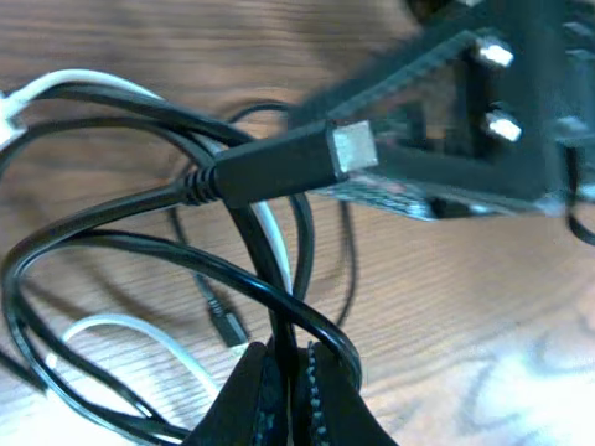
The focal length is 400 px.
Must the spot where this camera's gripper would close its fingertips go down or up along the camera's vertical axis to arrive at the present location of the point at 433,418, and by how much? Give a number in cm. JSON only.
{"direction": "down", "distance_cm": 10.8}

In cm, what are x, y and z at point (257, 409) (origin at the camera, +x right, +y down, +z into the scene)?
(-0.7, 3.0, 6.5)

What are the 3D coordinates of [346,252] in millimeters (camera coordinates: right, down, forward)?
(33, 20, 272)

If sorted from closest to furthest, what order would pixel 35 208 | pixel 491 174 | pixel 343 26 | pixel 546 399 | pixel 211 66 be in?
pixel 491 174
pixel 35 208
pixel 211 66
pixel 343 26
pixel 546 399

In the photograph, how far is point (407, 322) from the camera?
290 mm

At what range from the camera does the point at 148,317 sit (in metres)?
0.211

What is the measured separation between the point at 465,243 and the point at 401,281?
0.243 ft

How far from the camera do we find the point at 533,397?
34.5cm

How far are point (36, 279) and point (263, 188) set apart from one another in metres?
0.154

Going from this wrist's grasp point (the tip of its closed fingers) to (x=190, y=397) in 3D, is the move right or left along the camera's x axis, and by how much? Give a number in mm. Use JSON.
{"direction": "left", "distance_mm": 56}

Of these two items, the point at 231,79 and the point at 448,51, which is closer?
the point at 448,51

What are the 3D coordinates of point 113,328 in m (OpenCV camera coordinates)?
(-0.094, 0.054, 0.203)

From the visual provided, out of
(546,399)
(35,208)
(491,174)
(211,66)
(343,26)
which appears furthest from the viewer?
(546,399)

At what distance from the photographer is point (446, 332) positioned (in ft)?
1.005

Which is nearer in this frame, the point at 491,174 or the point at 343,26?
the point at 491,174

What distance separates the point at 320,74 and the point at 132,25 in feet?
0.399

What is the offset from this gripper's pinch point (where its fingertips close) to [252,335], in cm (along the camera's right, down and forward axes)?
(-2.4, 3.2, 14.1)

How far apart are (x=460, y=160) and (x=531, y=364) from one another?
316 millimetres

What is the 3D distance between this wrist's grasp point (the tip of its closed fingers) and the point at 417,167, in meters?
0.064

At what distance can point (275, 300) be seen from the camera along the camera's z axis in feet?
0.296

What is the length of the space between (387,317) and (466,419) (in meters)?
0.110

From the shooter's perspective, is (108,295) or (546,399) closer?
(108,295)

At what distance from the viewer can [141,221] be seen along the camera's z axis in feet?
0.708

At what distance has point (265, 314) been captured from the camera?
0.240m

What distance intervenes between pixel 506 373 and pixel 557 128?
29.0cm

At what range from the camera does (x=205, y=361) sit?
22.2cm

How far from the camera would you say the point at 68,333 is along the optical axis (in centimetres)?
19.3
